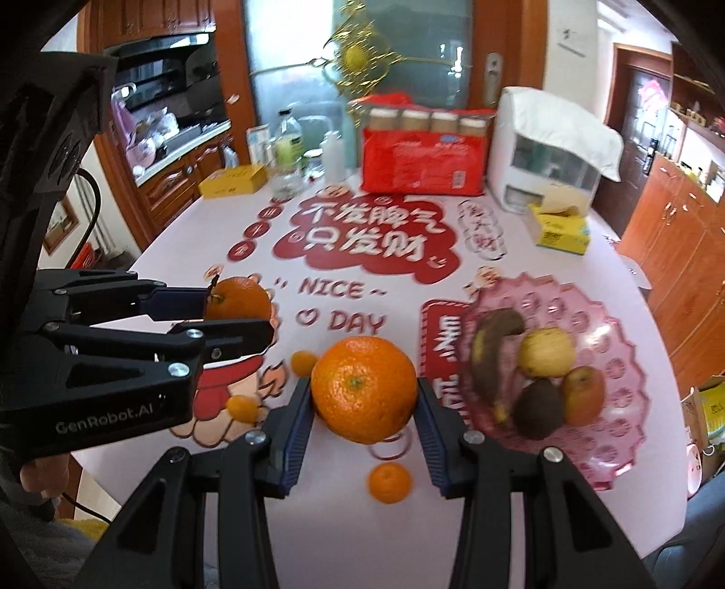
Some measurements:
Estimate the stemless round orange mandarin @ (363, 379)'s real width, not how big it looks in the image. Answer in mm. 41 mm
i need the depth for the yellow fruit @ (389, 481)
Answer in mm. 205 mm
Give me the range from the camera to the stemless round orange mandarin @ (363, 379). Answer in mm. 99 mm
